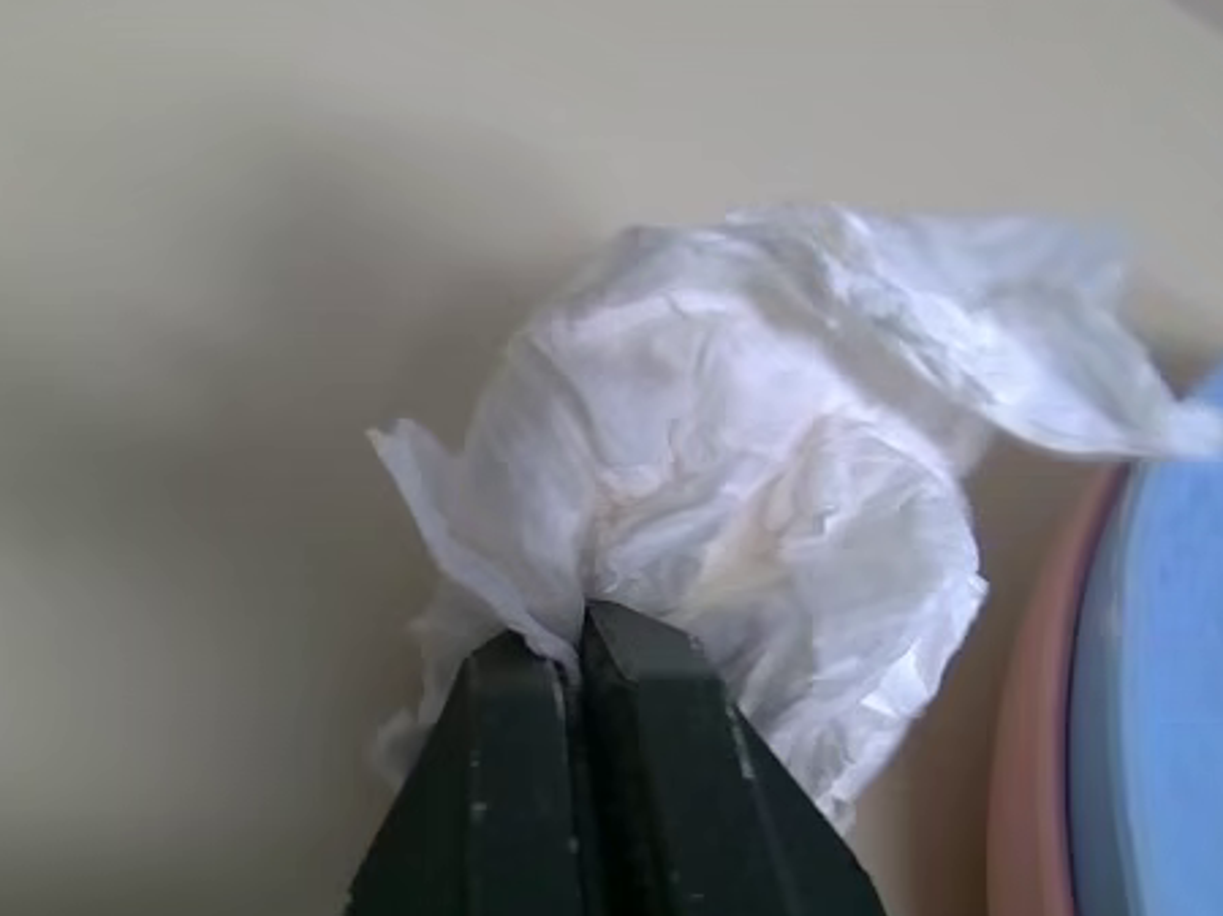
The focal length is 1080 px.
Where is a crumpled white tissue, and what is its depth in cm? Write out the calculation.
Location: (754, 528)
Endpoints: (571, 286), (917, 716)
Size in pixels = √((917 - 571)² + (716 - 286)²) = 552 px
True size ≈ 5.2 cm
Distance from the camera = focal length · true size / size in pixels = 1080 · 5.2 / 552 = 10.2 cm
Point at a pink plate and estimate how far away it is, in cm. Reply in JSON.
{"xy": [1025, 895], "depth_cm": 10.0}
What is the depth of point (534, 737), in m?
0.073
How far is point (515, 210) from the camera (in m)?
0.145
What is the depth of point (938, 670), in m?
0.101
